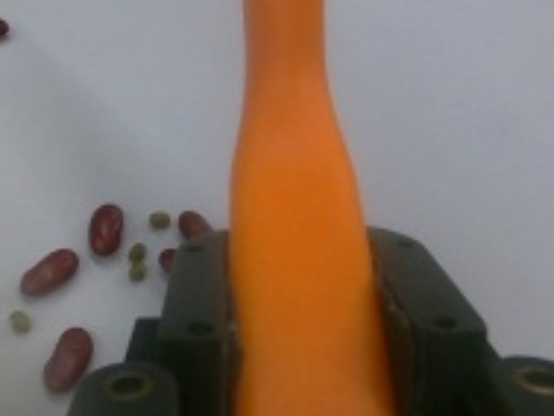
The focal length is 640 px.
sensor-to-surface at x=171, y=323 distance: 77 mm.
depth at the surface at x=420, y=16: 269 mm.
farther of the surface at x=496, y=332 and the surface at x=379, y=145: The surface at x=379, y=145.
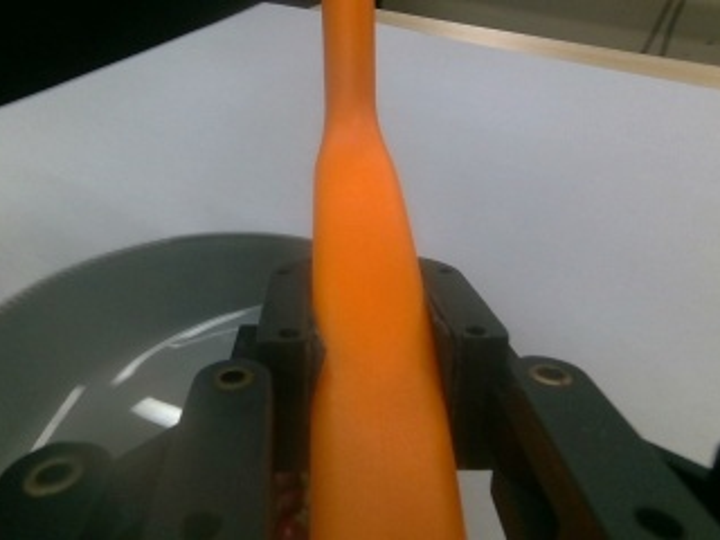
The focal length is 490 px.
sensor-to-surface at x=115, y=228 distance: 235 mm.
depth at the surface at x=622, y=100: 324 mm.
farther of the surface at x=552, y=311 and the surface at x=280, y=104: The surface at x=280, y=104.
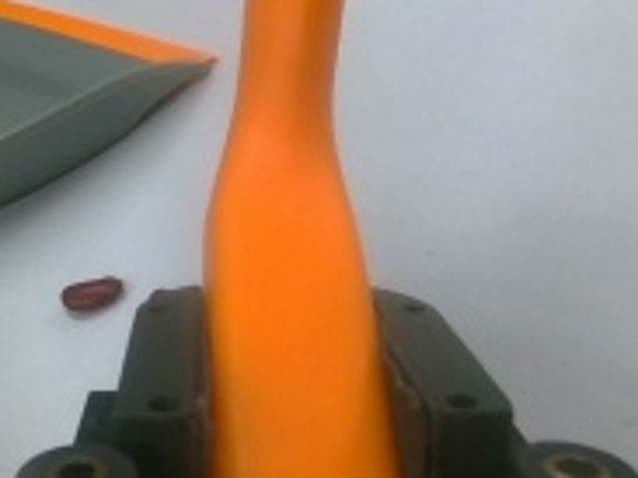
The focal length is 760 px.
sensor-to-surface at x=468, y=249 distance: 184 mm.
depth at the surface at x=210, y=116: 238 mm.
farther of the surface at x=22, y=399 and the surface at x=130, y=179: The surface at x=130, y=179.
